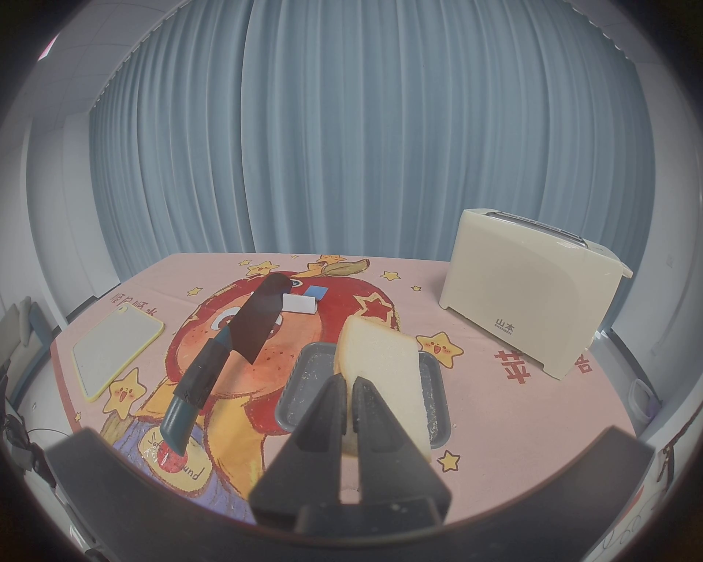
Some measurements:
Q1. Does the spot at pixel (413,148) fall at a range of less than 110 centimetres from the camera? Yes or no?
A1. yes

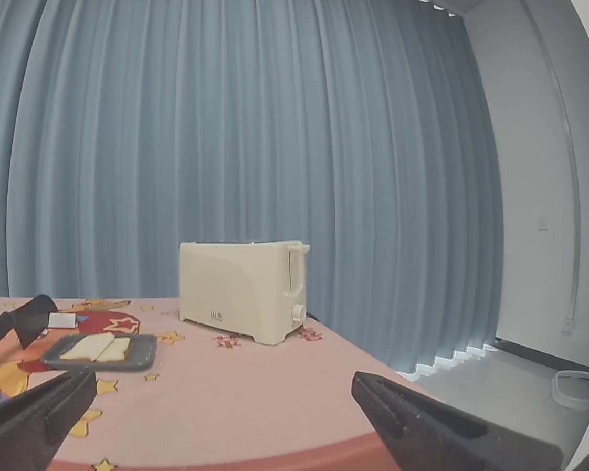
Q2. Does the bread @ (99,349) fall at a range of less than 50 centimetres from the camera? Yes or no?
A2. yes

